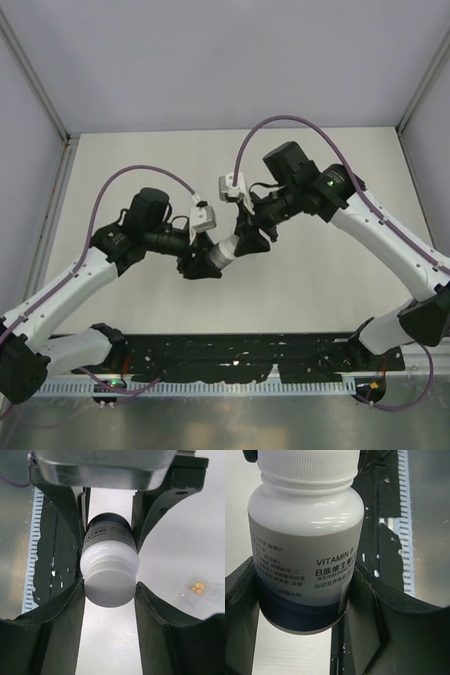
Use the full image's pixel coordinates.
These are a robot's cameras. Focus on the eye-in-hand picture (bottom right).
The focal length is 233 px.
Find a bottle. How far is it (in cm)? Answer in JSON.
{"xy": [305, 527], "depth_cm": 8.4}
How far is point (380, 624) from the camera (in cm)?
7.2
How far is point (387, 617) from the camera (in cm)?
6.7
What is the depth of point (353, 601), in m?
0.114
